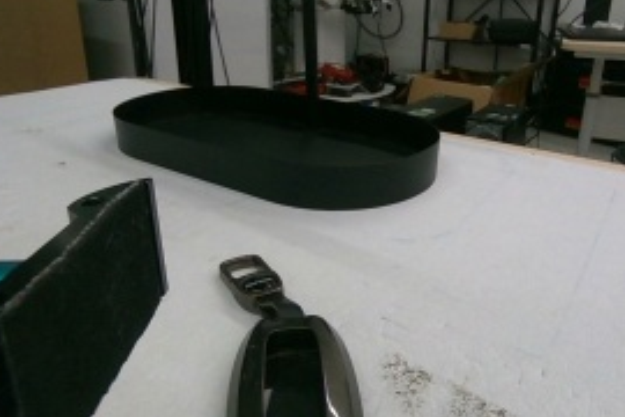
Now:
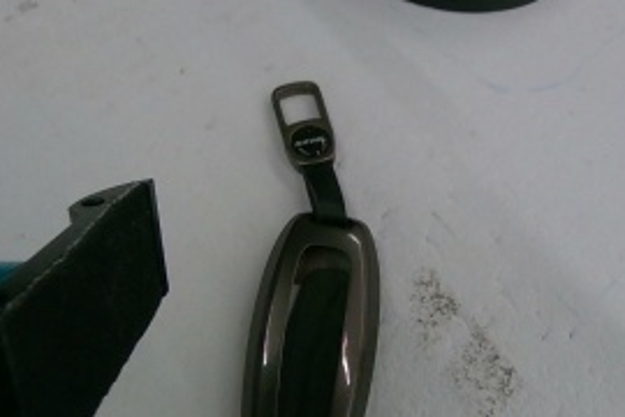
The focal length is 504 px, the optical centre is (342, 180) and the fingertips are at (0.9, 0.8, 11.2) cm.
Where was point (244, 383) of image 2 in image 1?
out of view
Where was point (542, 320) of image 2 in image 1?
[512, 369]
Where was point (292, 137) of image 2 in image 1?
[243, 284]
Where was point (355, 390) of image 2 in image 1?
out of view
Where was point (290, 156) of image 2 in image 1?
[243, 299]
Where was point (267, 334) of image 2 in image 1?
[245, 395]
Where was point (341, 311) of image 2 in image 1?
[318, 374]
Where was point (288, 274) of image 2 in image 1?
[258, 356]
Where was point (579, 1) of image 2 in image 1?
[446, 193]
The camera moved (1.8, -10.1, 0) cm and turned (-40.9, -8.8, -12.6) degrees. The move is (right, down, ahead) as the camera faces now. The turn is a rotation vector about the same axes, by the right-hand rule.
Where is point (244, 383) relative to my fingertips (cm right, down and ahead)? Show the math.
Same point in image 1: out of view, so can't triangulate
Estimated depth ≈ 15.8 cm
Right of the camera = (x - centre x) · depth / focal length = (244 - 342) · 15.8 / 504 = -3.1 cm
Down from the camera = (y - centre y) · depth / focal length = (383 - 180) · 15.8 / 504 = 6.4 cm
From the fingertips = (right, down, depth) - fingertips = (-3.1, 6.4, 15.8) - (0.9, 0.8, 11.2) = (-4.0, 5.6, 4.6) cm
Between the fingers? no
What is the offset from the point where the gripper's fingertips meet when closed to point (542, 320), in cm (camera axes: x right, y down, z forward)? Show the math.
Same point in image 1: (512, 369)
Lens distortion: small
With the camera's turn undone = (512, 369) rotated by (40.9, 8.8, 12.6) degrees = (593, 40)
Shift in y = 40 - 320 = -280 px
Pixels from centre = 40 - 180 = -140 px
Depth = (focal length · move down - pixels from centre · move ahead) / shift = (504 · (-10.1) - (-140) · 0) / (-280) = (-5090.4 - 0) / (-280) = -5090.4 / (-280) = 18.2 cm
Right of the camera = (x - centre x) · depth / focal length = (542 - 342) · 18.2 / 504 = 7.2 cm
Down from the camera = (y - centre y) · depth / focal length = (320 - 180) · 18.2 / 504 = 5.1 cm
From the fingertips = (right, down, depth) - fingertips = (7.2, 5.1, 18.2) - (0.9, 0.8, 11.2) = (6.3, 4.3, 7.0) cm
Between the fingers? no
